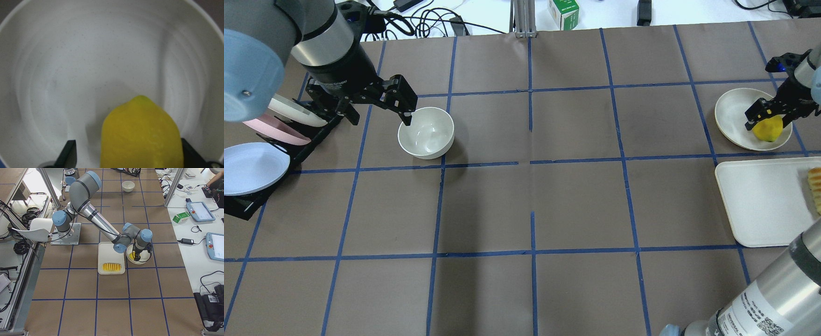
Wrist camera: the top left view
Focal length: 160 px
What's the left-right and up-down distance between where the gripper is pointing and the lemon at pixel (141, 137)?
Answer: Right: 0.5 centimeters and up: 3.3 centimeters
